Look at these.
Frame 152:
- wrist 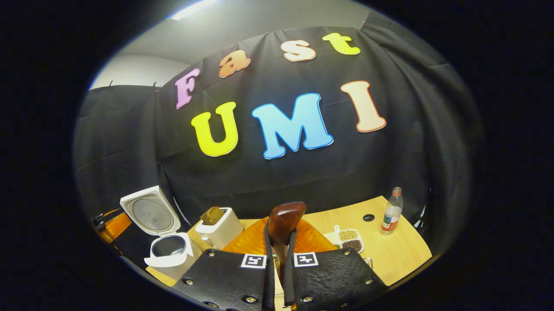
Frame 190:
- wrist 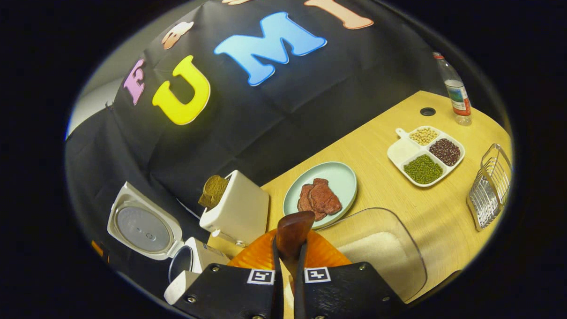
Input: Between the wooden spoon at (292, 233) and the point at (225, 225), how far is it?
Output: About 278 millimeters
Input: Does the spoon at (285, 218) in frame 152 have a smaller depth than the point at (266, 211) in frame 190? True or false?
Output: True
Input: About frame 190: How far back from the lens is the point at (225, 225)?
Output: About 301 millimeters
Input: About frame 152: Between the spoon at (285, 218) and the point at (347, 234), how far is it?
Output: About 483 millimeters
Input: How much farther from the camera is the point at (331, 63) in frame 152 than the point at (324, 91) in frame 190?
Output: 90 millimeters
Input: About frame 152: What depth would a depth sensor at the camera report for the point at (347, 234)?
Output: About 399 millimeters
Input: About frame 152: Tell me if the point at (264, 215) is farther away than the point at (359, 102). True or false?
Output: True
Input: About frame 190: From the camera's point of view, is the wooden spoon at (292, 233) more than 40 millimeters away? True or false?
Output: True
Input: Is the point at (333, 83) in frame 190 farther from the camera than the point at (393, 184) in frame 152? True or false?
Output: False
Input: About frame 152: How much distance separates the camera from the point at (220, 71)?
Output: About 642 millimeters
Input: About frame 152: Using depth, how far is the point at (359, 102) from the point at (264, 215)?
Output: About 867 millimeters
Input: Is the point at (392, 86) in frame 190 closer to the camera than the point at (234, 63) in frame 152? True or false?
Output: True
